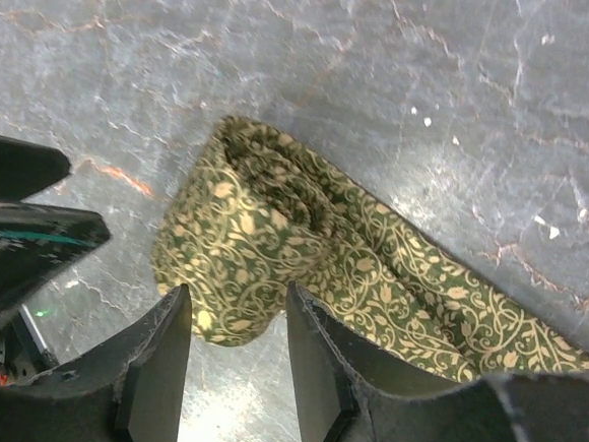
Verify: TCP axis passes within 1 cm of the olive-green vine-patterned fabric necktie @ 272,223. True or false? false
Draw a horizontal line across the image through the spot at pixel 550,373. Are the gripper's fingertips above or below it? Above.
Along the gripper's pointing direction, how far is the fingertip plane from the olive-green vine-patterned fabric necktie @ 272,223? 1.5 cm.
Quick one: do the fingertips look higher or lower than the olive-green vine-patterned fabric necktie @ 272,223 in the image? Lower.
